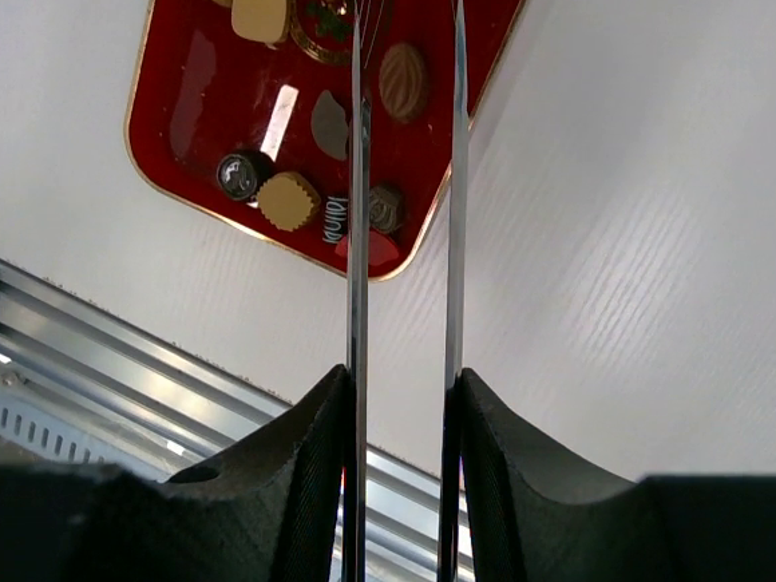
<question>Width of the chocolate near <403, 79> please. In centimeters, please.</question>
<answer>Looks like 2.3 cm.</answer>
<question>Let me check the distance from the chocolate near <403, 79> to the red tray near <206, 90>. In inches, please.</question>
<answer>Estimated: 4.3 in.</answer>
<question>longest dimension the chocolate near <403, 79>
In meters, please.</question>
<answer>Looks like 0.035 m.</answer>
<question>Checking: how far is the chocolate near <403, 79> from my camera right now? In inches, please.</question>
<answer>It's 9.6 in away.</answer>
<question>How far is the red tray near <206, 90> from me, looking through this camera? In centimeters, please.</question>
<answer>Roughly 27.3 cm from the viewpoint.</answer>
